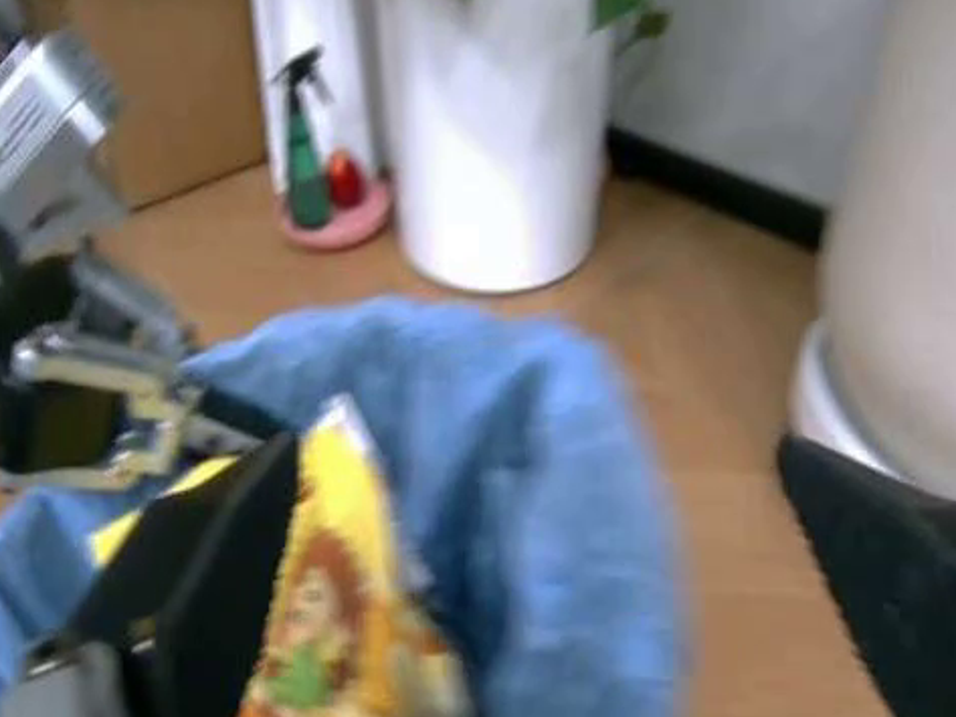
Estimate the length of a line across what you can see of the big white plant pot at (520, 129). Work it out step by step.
True size ≈ 33.8 cm
Endpoints: (389, 129), (603, 129)
Apparent size = 603 - 389 = 214 px
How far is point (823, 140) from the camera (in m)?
1.07
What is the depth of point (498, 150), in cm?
95.0
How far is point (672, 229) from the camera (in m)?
1.20
